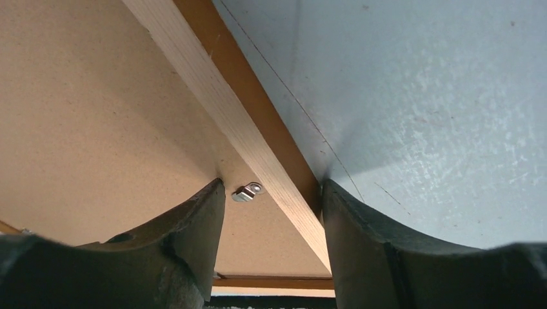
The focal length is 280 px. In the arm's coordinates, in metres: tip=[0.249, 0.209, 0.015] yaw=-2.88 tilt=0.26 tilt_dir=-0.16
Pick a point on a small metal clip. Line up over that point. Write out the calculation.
Small metal clip: at (248, 190)
Where the gripper would land: (272, 186)
Error right in the picture: about -0.014 m
Error up in the picture: about -0.005 m
Picture right, in the arm's axes = (cos(yaw), sin(yaw)) = (cos(-2.88), sin(-2.88)) = (-0.966, -0.259)
Picture up, in the arm's axes = (-sin(yaw), cos(yaw)) = (0.259, -0.966)
Move = error right * picture right + error up * picture up = -0.014 * (-0.966, -0.259) + (-0.005) * (0.259, -0.966) = (0.012, 0.008) m
Goal = tip + move = (0.249, 0.209) + (0.012, 0.008) = (0.261, 0.217) m
Distance to move = sqrt(0.012^2 + 0.008^2) = 0.014 m
Lined up before moving (within 0.02 m)? 0.014 < 0.02, so yes
